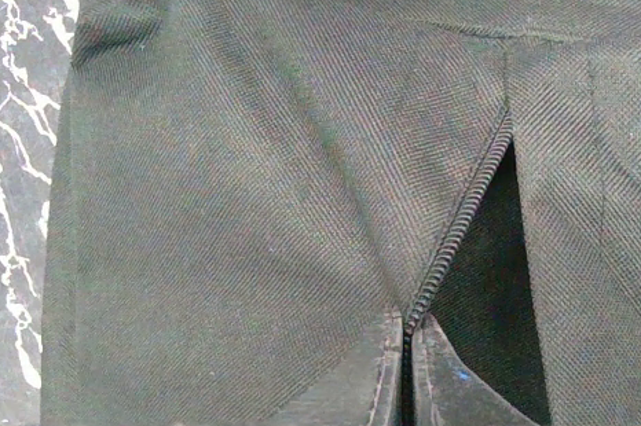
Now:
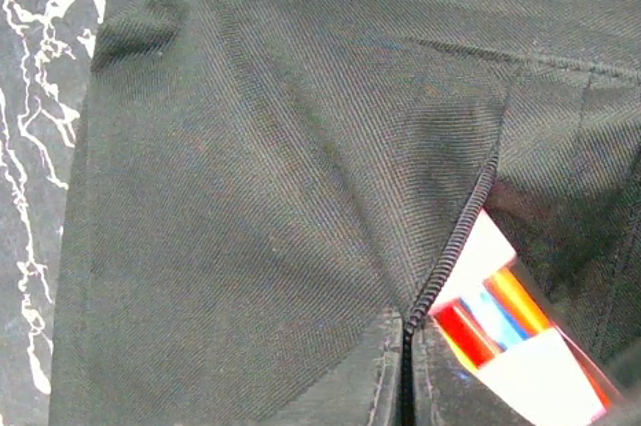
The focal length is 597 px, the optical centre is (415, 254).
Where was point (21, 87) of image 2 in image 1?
out of view
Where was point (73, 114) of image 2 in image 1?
[45, 100]
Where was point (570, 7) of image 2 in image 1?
out of view
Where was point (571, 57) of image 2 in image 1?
[561, 36]
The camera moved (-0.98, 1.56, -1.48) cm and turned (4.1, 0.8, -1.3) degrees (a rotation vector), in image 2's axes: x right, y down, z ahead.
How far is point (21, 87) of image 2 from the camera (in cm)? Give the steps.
In image 1: out of view, so can't triangulate
Estimated depth ≈ 37.3 cm
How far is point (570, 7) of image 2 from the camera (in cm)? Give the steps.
In image 1: out of view, so can't triangulate
Estimated depth ≈ 23.0 cm
